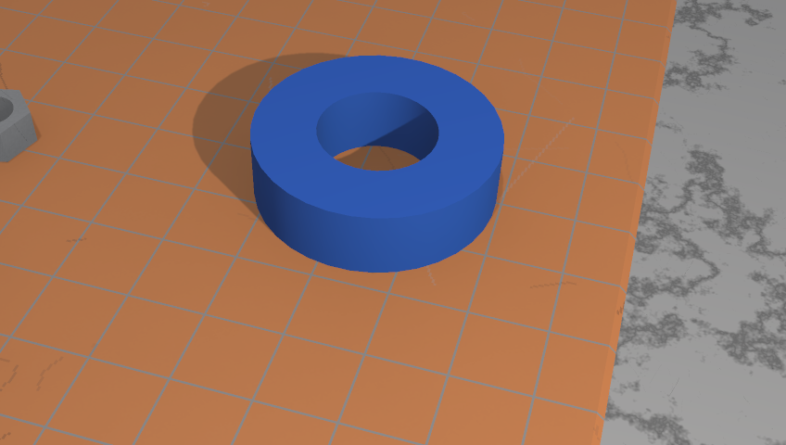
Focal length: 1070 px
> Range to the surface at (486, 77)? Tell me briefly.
Looks like 32.8 centimeters.
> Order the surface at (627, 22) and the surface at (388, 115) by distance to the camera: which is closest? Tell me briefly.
The surface at (388, 115) is closer to the camera.
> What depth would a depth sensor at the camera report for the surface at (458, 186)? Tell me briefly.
26.4 centimeters or so.
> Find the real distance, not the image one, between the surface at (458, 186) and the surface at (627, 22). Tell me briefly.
It comes to 12.2 centimeters.
